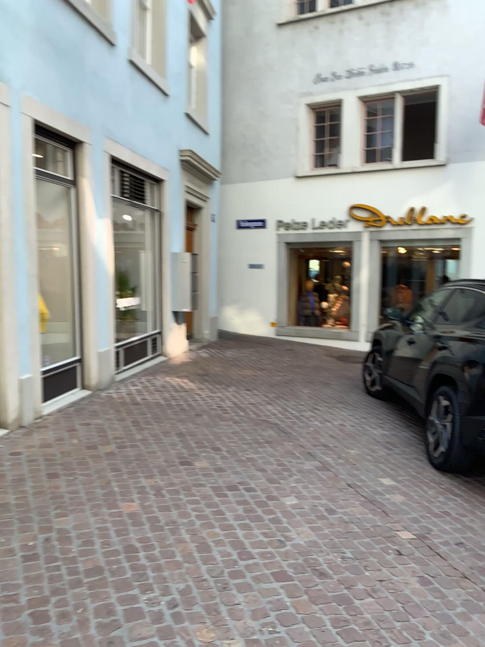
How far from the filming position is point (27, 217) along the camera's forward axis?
4.50 m

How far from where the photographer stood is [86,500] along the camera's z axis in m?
3.23

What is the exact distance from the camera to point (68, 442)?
420cm

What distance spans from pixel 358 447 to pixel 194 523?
2117mm

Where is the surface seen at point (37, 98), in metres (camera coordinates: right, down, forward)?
(-1.77, -1.92, 4.64)

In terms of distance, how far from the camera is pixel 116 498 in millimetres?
3295

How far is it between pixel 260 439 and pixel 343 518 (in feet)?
4.86

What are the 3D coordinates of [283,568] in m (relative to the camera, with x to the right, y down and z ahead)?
(0.20, 1.23, 2.69)

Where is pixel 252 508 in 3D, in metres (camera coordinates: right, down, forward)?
(0.06, 1.16, 3.34)

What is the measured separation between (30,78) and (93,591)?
410 centimetres

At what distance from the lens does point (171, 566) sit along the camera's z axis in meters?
2.62

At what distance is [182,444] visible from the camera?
4.39 m

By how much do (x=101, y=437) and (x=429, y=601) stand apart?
9.08 ft

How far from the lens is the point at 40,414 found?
481cm

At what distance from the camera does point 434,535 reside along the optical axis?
3.22 metres

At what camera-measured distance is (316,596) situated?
2482 mm
